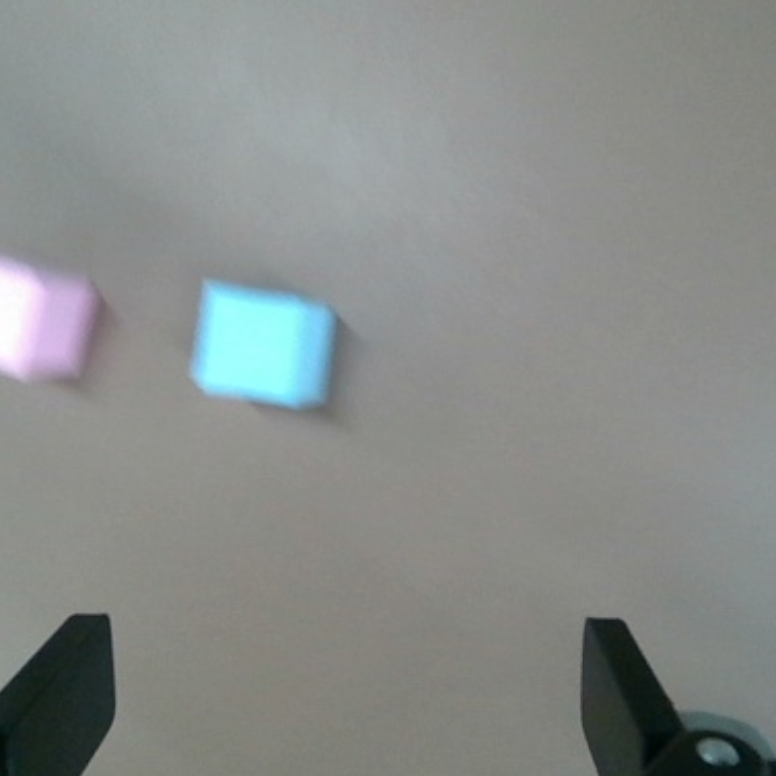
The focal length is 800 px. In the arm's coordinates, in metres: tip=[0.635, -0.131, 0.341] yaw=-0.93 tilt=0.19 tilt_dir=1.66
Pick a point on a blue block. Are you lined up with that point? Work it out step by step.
Blue block: at (264, 342)
Spot straight below the gripper: (472, 466)
Error right in the image ≈ -0.114 m
Error up in the image ≈ 0.078 m
Image right, in the arm's axes = (cos(yaw), sin(yaw)) = (cos(-0.93), sin(-0.93)) = (0.598, -0.802)
Image up, in the arm's axes = (-sin(yaw), cos(yaw)) = (0.802, 0.598)
Move = error right · image right + error up · image up = -0.114 · (0.598, -0.802) + 0.078 · (0.802, 0.598) = (-0.006, 0.138) m
Goal = tip + move = (0.635, -0.131) + (-0.006, 0.138) = (0.629, 0.007) m
Distance to move = √((-0.006)² + 0.138²) = 0.138 m
Lined up (within 0.02 m)? 0.138 ≥ 0.02, so no
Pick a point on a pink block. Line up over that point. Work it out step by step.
Pink block: at (13, 318)
Spot straight below the gripper: (472, 466)
Error right in the image ≈ -0.278 m
Error up in the image ≈ 0.099 m
Image right, in the arm's axes = (cos(yaw), sin(yaw)) = (cos(-0.93), sin(-0.93)) = (0.598, -0.802)
Image up, in the arm's axes = (-sin(yaw), cos(yaw)) = (0.802, 0.598)
Move = error right · image right + error up · image up = -0.278 · (0.598, -0.802) + 0.099 · (0.802, 0.598) = (-0.087, 0.282) m
Goal = tip + move = (0.635, -0.131) + (-0.087, 0.282) = (0.548, 0.151) m
Distance to move = √((-0.087)² + 0.282²) = 0.295 m
Lined up before the move (within 0.02 m)? 0.295 ≥ 0.02, so no
